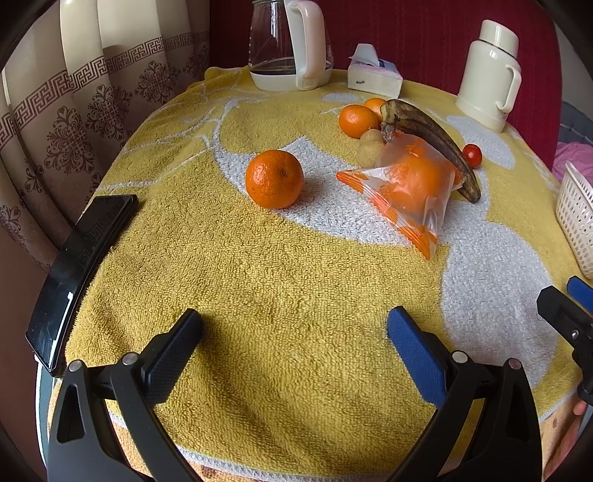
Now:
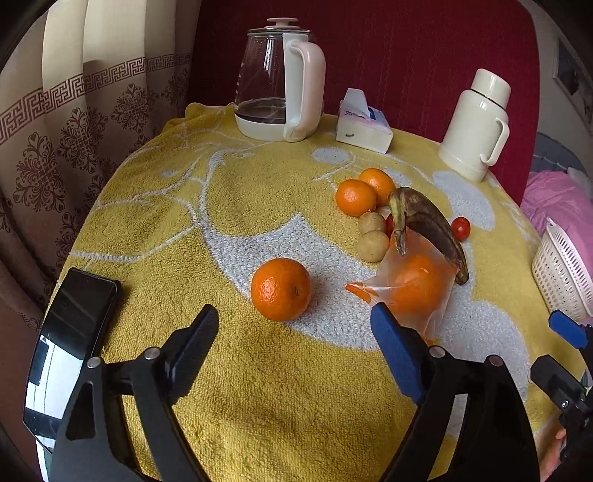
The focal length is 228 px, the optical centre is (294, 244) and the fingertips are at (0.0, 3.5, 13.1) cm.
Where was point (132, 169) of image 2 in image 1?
[156, 121]
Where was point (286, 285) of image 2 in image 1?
[275, 168]
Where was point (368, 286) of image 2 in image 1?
[358, 171]
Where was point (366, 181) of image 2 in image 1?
[369, 107]
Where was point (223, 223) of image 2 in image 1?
[233, 146]
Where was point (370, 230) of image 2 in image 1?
[368, 140]
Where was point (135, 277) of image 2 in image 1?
[150, 193]
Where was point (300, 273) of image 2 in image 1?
[290, 160]
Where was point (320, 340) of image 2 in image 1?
[313, 229]
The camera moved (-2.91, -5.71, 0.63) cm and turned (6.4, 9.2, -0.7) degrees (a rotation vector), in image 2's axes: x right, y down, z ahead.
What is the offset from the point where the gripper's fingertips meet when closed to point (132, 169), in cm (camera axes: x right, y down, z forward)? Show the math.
In image 1: (156, 121)
Lens distortion: too large to triangulate
Depth ≈ 22.9 cm
Right of the camera ≈ -20.9 cm
Down from the camera ≈ -9.7 cm
Offset = (right, down, depth) − fingertips = (-20.9, -9.7, 22.9) − (0.0, 3.5, 13.1) = (-20.9, -13.2, 9.8) cm
Is that point where the fingertips would close? no
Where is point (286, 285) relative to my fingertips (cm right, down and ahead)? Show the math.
In image 1: (275, 168)
Lens distortion: small
Without the rotation = (275, 168) rotated by (-6.4, -9.2, 0.7) degrees = (239, 193)
Shift in y = 193 − 285 = -92 px
Pixels from centre = 193 − 244 = -51 px
Depth = (focal length × move down − pixels from centre × move ahead) ÷ shift = (228 × (-5.71) − (-51) × 0.63) ÷ (-92) = (-1301.88 − (-32.13)) ÷ (-92) = -1269.75 ÷ (-92) = 13.8 cm
Right of the camera = (x − centre x) × depth ÷ focal length = (286 − 294) × 13.8 ÷ 228 = -0.5 cm
Down from the camera = (y − centre y) × depth ÷ focal length = (285 − 244) × 13.8 ÷ 228 = 2.5 cm
Offset = (right, down, depth) − fingertips = (-0.5, 2.5, 13.8) − (0.0, 3.5, 13.1) = (-0.5, -1.0, 0.7) cm
Is that point where the fingertips would close? maybe
